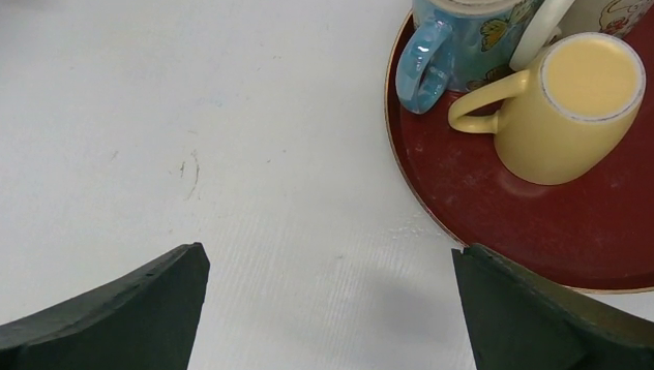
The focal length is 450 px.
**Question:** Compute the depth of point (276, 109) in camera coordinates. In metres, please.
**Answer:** Point (276, 109) is at a depth of 0.412 metres.

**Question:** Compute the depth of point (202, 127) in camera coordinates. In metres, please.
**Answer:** Point (202, 127) is at a depth of 0.425 metres.

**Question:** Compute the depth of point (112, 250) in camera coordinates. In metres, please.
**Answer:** Point (112, 250) is at a depth of 0.417 metres.

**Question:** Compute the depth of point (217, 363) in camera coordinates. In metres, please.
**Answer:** Point (217, 363) is at a depth of 0.369 metres.

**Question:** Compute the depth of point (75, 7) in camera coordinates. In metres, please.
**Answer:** Point (75, 7) is at a depth of 0.497 metres.

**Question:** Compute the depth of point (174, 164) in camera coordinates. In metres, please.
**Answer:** Point (174, 164) is at a depth of 0.423 metres.

